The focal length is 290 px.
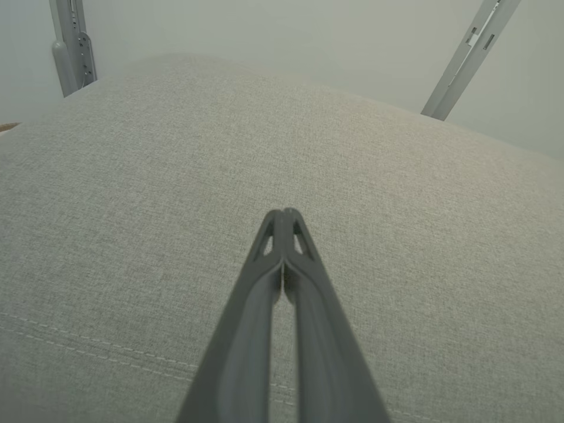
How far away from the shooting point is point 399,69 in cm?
72.8

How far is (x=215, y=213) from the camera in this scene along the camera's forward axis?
22.1 centimetres

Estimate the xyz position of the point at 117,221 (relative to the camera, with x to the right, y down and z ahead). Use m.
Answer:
(-0.117, 0.007, 0.199)

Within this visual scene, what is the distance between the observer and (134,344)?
0.541ft

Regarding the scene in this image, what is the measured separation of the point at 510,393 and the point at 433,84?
0.754 m

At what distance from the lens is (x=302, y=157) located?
0.956ft

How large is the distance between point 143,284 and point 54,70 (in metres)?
0.794

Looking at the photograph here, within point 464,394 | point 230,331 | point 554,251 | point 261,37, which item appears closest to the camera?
point 230,331

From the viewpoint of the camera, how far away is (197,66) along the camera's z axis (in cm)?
42.6

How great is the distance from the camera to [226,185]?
0.795ft

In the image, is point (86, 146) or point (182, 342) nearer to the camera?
point (182, 342)

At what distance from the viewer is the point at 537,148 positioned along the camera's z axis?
2.658ft

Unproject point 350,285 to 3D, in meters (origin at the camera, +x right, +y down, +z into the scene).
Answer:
(0.049, 0.053, 0.210)

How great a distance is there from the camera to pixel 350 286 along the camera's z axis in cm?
20.9

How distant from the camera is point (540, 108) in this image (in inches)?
29.13

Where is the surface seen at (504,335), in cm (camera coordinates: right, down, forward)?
(16.5, 9.2, 21.3)

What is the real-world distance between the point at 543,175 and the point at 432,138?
17.4 cm

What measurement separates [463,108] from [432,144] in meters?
0.521

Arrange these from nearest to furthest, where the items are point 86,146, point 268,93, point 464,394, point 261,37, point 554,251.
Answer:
point 464,394 → point 86,146 → point 554,251 → point 268,93 → point 261,37

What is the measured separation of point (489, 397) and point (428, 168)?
0.225 metres

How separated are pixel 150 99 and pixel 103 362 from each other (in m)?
0.274

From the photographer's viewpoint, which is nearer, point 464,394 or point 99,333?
point 99,333

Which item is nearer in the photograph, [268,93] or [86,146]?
[86,146]
